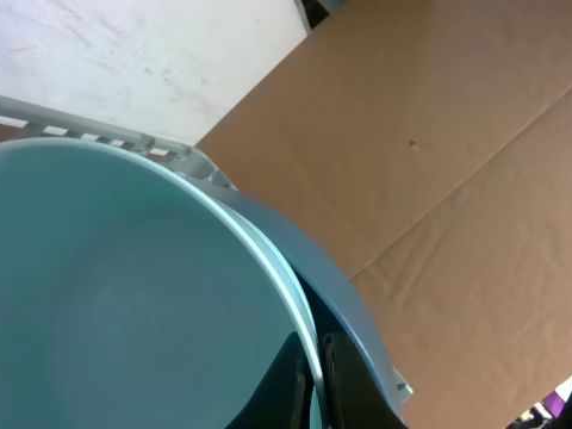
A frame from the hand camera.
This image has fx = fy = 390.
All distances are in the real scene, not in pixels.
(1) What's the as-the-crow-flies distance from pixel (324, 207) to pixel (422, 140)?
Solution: 22.3cm
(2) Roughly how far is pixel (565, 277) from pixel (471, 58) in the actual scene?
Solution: 43.3cm
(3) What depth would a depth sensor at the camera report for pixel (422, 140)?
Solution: 69.8cm
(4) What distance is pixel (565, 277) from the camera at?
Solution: 66.1cm
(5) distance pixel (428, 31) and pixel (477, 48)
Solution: 9.2cm
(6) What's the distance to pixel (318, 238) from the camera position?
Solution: 76.2cm
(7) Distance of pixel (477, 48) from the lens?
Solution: 66.1cm
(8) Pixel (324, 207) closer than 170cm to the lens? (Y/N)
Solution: Y
